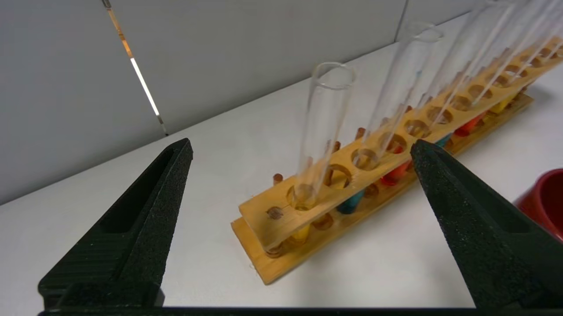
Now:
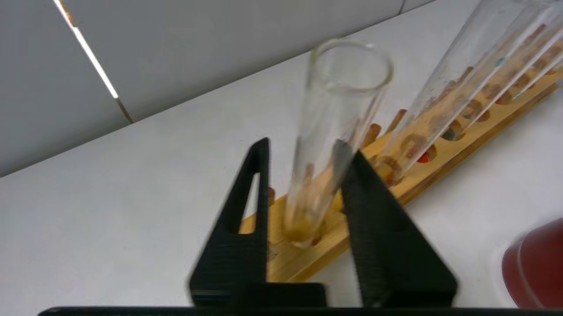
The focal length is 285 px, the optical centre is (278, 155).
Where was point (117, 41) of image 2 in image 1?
[161, 70]
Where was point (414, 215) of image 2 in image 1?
[402, 206]
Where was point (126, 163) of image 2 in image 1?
hidden
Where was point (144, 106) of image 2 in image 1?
[177, 122]
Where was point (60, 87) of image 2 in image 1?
[116, 106]
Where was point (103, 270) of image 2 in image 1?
hidden
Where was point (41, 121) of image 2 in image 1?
[100, 133]
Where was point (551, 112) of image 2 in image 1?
[528, 121]
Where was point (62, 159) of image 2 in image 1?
[113, 163]
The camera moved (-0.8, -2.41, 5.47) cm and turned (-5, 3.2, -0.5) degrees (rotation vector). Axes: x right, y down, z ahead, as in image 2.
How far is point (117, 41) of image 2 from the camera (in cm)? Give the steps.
Match in image 1: (161, 70)
Lens distortion: small
Corrected for the turn = (161, 70) rotated by (5, -3.2, 0.5) degrees = (139, 38)
Disparity in x = 139 - 117 = 22 px
Pixels from centre = 139 - 278 = -139 px
Depth = (focal length * move right - pixels from centre * move ahead) / disparity = (285 * (-0.8) - (-139) * 5.47) / 22 = (-228 - (-760.33)) / 22 = 532.33 / 22 = 24.2 cm
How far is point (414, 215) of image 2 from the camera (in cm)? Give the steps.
Match in image 1: (402, 206)
Lens distortion: small
Corrected for the turn = (402, 206) rotated by (5, -3.2, 0.5) degrees = (382, 181)
Disparity in y = 181 - 215 = -34 px
Pixels from centre = 181 - 155 = 26 px
Depth = (focal length * move down - pixels from centre * move ahead) / disparity = (285 * (-2.41) - 26 * 5.47) / (-34) = (-686.85 - 142.22) / (-34) = -829.07 / (-34) = 24.4 cm
